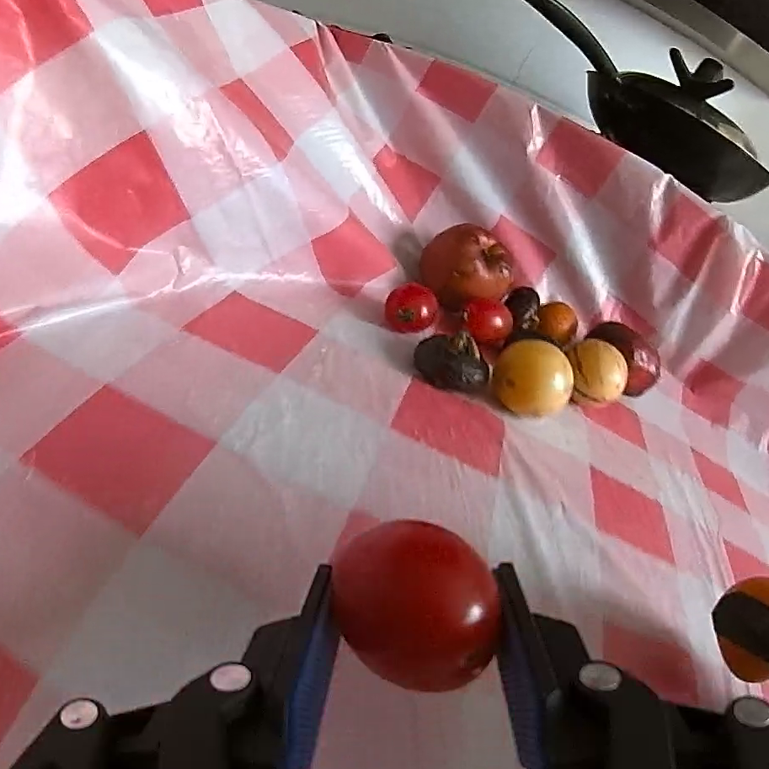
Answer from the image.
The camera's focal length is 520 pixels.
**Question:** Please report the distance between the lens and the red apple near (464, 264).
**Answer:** Looking through the camera, the red apple near (464, 264) is about 333 mm away.

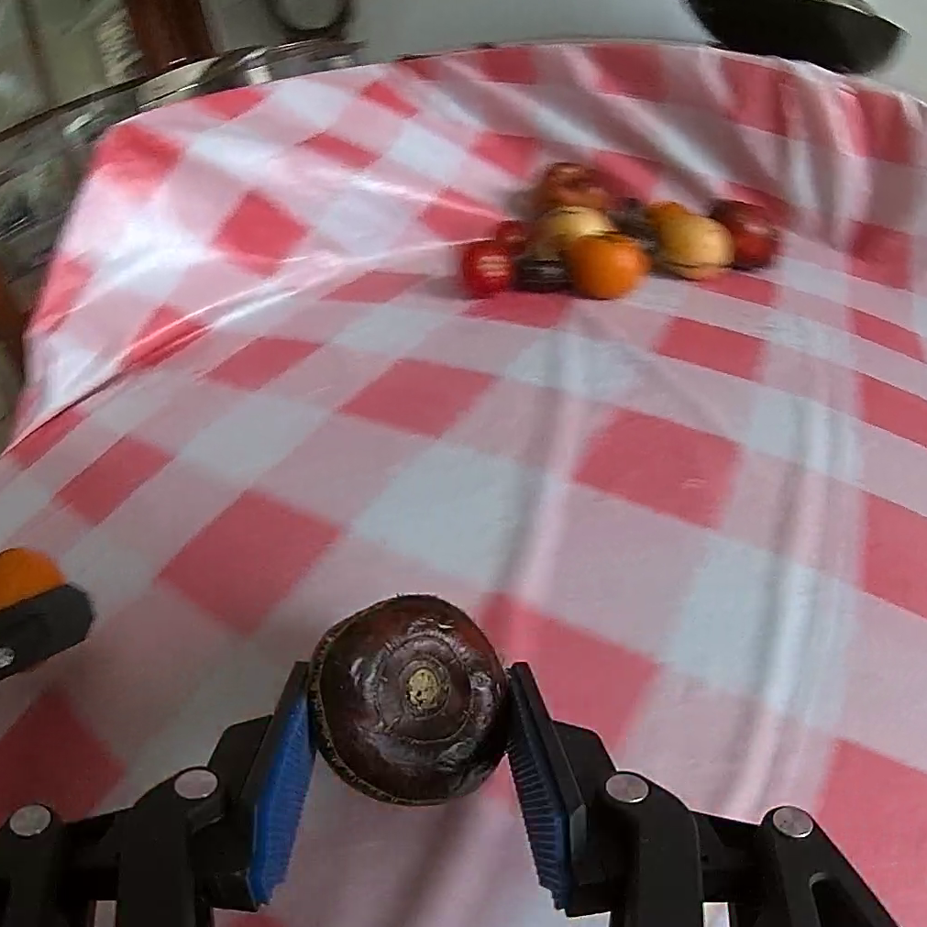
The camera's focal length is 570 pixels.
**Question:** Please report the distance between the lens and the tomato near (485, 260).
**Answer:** Looking through the camera, the tomato near (485, 260) is about 303 mm away.

